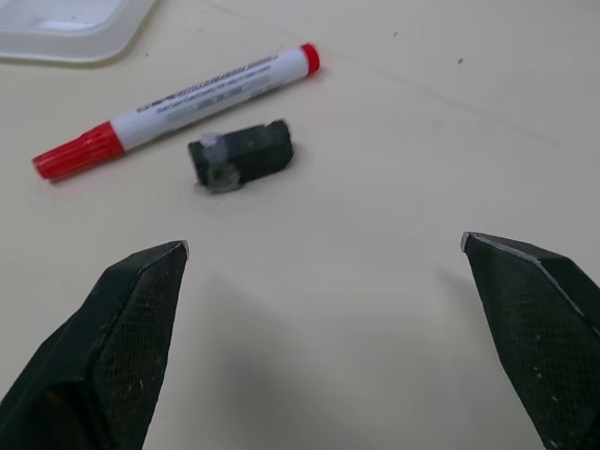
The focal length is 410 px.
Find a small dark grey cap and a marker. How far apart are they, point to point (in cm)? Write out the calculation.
Small dark grey cap: at (243, 155), depth ~ 14.5 cm
Marker: at (180, 111), depth ~ 16.2 cm
Gap in the image plane ~ 3.3 cm
Depth gap = 16.2 - 14.5 = 1.7 cm
Total distance = sqrt(gap in the image plane**2 + depth gap**2) = sqrt(3.3**2 + 1.7**2) = 3.7 cm
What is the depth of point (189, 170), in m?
0.159
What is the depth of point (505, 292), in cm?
8.4
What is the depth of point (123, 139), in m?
0.155
